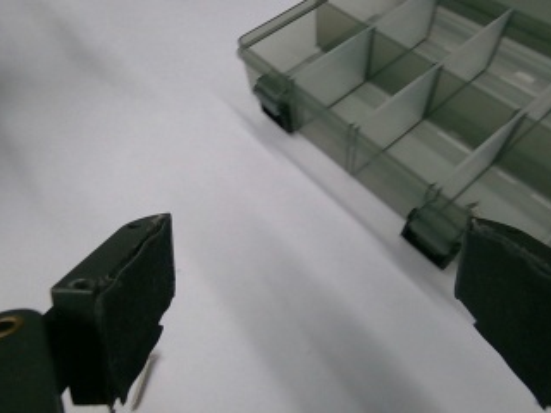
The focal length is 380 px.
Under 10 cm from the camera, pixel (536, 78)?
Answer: Nope.
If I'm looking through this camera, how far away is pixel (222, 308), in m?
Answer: Approx. 0.185 m.
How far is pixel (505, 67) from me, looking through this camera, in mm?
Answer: Approx. 237 mm.
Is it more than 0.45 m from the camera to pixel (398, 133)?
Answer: Nope.
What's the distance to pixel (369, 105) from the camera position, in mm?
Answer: Approx. 237 mm.
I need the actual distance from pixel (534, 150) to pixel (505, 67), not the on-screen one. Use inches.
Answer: Approx. 3.5 in.
